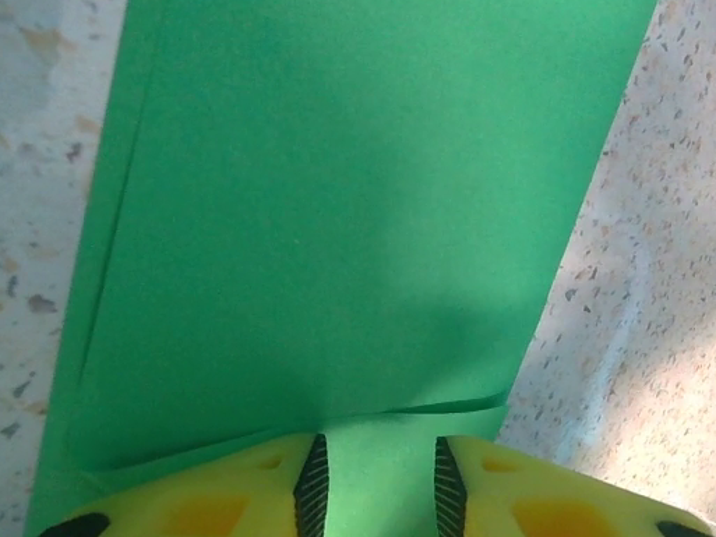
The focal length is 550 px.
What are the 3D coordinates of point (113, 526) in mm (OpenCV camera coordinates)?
(-28, 29, 62)

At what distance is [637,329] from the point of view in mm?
165

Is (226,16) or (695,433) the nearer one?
(226,16)

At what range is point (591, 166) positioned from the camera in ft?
0.39

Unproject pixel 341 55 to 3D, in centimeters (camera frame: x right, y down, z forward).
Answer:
(-0.2, -2.8, 7.1)

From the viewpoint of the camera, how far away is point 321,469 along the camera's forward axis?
9.0cm

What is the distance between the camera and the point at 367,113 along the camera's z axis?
0.253ft

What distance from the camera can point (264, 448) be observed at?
0.08 meters

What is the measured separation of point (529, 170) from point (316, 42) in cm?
5.3

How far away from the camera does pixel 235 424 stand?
0.08 meters

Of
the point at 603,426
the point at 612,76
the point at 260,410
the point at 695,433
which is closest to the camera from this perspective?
the point at 260,410

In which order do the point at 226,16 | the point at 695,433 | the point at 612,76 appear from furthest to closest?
the point at 695,433 > the point at 612,76 > the point at 226,16

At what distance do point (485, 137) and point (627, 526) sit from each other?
62 millimetres

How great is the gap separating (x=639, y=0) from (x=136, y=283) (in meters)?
0.11

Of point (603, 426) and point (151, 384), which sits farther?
point (603, 426)

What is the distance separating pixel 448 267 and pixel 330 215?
2.9 cm

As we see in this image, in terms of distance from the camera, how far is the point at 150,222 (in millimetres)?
64

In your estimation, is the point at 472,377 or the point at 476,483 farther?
the point at 472,377

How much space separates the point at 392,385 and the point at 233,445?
31 mm

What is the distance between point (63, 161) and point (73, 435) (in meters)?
0.03

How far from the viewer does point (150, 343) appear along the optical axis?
0.226ft

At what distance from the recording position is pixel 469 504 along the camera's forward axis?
2.68 inches

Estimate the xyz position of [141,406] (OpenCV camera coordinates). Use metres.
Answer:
(-0.028, 0.018, 0.071)
